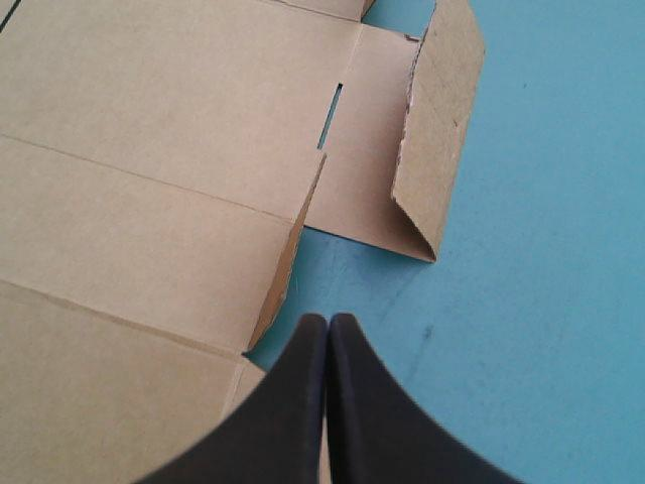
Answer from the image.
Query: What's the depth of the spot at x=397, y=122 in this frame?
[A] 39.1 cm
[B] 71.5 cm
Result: A
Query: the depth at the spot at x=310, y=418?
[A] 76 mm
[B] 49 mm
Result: A
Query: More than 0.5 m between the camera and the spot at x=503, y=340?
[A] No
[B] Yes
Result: A
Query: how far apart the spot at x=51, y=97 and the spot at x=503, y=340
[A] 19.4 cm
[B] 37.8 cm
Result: B
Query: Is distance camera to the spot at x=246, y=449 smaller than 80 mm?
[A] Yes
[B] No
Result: A
